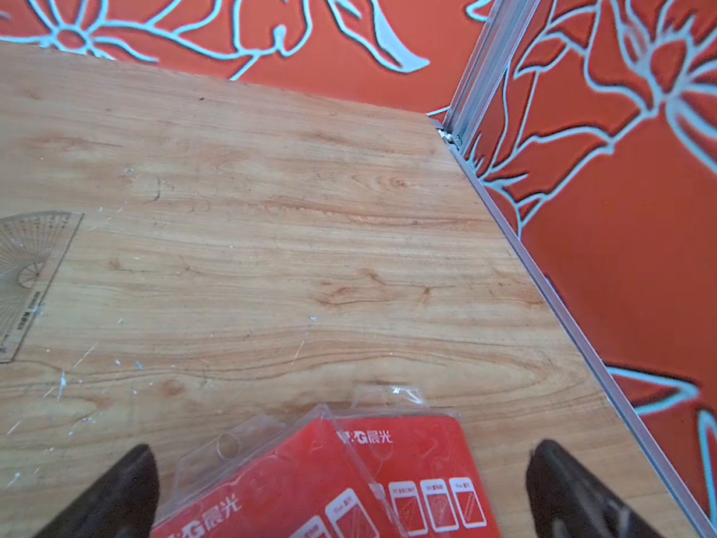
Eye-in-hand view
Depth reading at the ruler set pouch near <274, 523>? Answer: 14.3 cm
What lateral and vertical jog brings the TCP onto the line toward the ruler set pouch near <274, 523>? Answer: left by 2.7 cm, down by 6.2 cm
